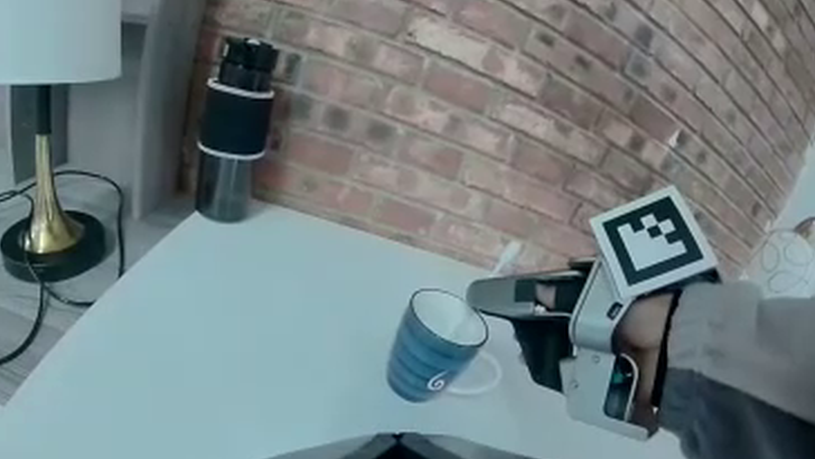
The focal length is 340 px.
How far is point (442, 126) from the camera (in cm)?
51.1
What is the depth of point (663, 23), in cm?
41.1
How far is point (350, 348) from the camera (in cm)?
35.6
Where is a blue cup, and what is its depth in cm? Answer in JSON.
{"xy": [439, 343], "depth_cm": 26.3}
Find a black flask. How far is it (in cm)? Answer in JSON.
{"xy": [229, 128], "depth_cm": 37.9}
